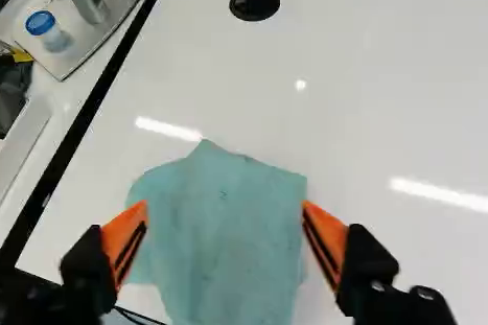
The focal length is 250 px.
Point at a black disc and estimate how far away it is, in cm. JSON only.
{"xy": [254, 3], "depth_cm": 42.1}
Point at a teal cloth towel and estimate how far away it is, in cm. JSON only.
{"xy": [222, 249], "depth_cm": 24.1}
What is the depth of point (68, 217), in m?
0.30
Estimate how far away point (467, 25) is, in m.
0.36
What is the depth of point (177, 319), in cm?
22.0
